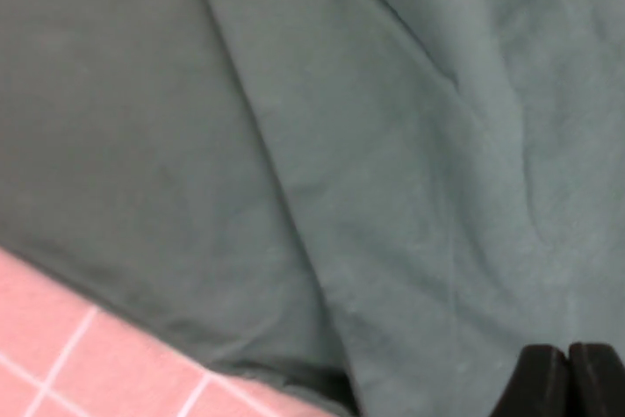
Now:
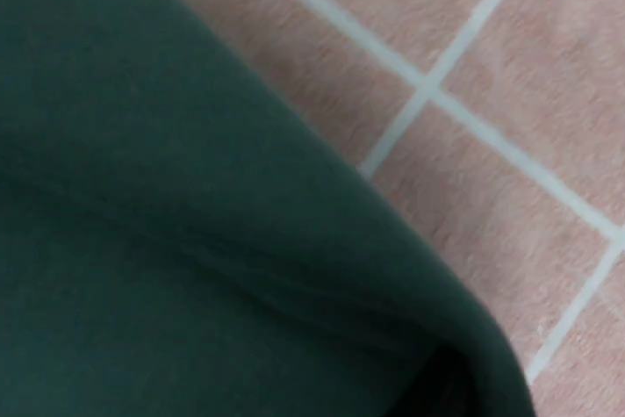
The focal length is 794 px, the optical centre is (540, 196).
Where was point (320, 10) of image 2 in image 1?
out of view
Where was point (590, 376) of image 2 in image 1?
out of view
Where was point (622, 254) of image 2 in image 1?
out of view
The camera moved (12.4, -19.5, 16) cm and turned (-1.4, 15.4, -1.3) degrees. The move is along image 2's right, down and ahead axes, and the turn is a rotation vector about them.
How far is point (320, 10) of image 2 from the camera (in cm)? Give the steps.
Match in image 1: out of view, so can't triangulate
Depth ≈ 14.2 cm
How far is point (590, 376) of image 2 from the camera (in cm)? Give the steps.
Match in image 1: out of view, so can't triangulate
Depth ≈ 15.8 cm
